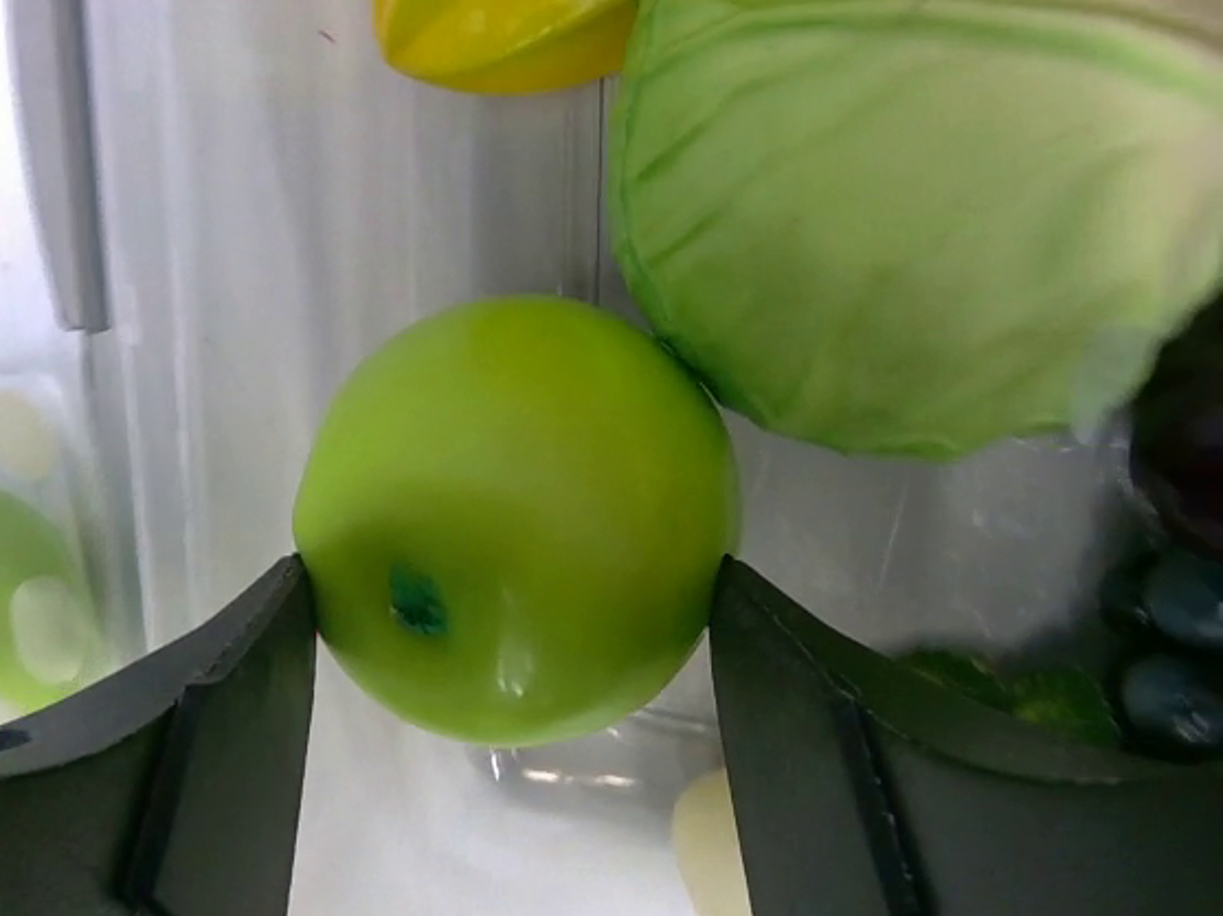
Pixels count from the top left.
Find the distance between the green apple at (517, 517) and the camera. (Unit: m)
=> It's 0.12m away.
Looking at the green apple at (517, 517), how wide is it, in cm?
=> Close to 7cm.
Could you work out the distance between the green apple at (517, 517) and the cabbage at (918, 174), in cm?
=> approx 7cm
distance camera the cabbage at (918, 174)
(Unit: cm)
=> 10cm, roughly.
